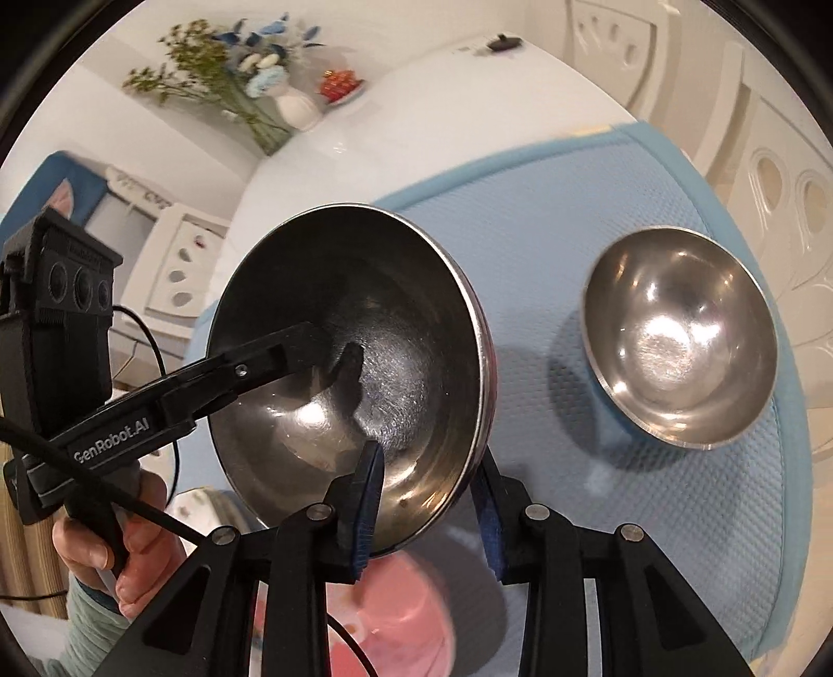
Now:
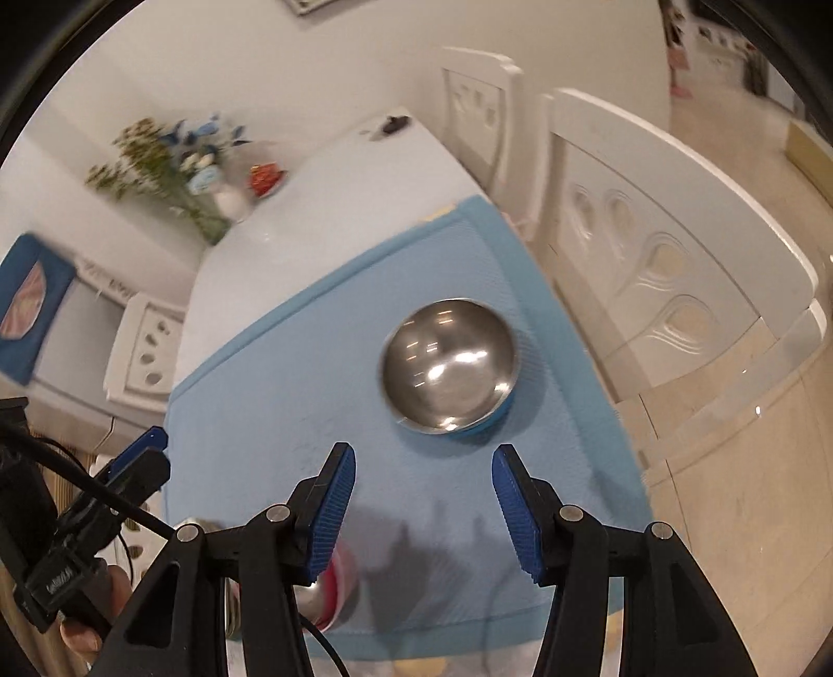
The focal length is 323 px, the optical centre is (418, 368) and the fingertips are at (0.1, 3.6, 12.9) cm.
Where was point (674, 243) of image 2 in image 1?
out of view
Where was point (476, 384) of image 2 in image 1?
[701, 361]
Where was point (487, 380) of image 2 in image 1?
[720, 361]
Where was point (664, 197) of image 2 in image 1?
out of view
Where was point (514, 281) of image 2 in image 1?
[713, 230]
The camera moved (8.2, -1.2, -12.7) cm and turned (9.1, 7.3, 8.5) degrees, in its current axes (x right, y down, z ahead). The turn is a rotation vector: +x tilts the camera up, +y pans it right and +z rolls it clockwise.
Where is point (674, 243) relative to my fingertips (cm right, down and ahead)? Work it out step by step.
Same point in image 1: out of view, so can't triangulate
Depth ≈ 19.0 cm
Right of the camera ≈ 21.4 cm
Down from the camera ≈ -10.4 cm
From the fingertips = (right, down, depth) - fingertips = (21.4, -10.4, 19.0) - (0.1, 3.6, 12.9) = (21.3, -14.0, 6.1) cm
Between the fingers? no
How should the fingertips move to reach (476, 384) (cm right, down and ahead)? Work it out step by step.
Same point in image 1: (701, 361)
Lens distortion: too large to triangulate
Depth ≈ 26.8 cm
Right of the camera = (x - centre x) * depth / focal length = (476 - 418) * 26.8 / 323 = 4.8 cm
Down from the camera = (y - centre y) * depth / focal length = (384 - 368) * 26.8 / 323 = 1.3 cm
From the fingertips = (right, down, depth) - fingertips = (4.8, 1.3, 26.8) - (0.1, 3.6, 12.9) = (4.7, -2.3, 13.9) cm
Between the fingers? no
